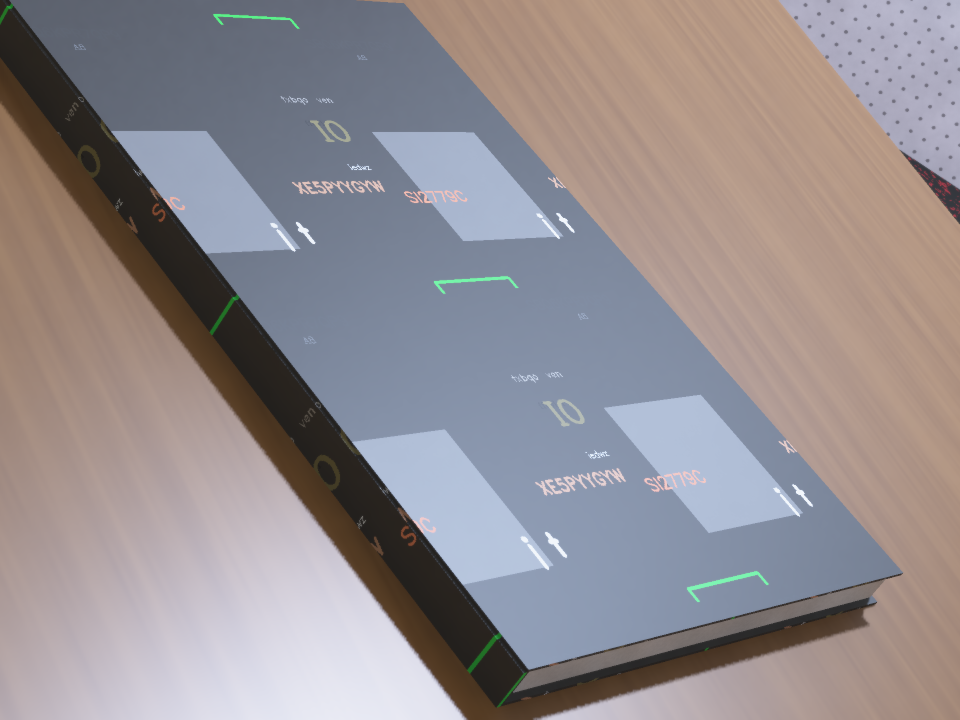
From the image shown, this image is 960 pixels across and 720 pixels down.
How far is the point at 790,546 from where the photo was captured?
66.4 cm

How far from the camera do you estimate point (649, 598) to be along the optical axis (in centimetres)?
60.9

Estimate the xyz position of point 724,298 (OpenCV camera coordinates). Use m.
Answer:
(0.076, -0.019, 0.784)

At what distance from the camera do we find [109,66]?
25.97 inches

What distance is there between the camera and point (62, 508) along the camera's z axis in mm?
537

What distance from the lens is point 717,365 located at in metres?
0.719

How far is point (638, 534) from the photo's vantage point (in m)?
0.628

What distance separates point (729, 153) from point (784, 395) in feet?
0.460

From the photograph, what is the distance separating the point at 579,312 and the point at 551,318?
0.046ft

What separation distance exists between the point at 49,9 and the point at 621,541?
20.7cm

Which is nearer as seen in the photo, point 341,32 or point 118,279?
point 118,279

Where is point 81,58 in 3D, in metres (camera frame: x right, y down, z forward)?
(-0.103, -0.078, 0.655)

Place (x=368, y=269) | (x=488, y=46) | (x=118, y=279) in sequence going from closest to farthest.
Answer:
(x=118, y=279)
(x=368, y=269)
(x=488, y=46)

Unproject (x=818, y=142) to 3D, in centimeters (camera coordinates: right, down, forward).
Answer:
(12.4, -7.9, 92.2)

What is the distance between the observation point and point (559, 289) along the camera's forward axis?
701 millimetres

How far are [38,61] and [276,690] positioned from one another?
202 millimetres

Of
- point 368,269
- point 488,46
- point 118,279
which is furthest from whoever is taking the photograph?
point 488,46

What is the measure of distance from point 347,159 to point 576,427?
0.339 feet

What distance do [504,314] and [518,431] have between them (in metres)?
0.051

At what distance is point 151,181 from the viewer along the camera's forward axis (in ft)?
2.062

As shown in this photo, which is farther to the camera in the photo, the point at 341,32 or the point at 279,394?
the point at 341,32

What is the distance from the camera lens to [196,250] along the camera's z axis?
2.027 feet
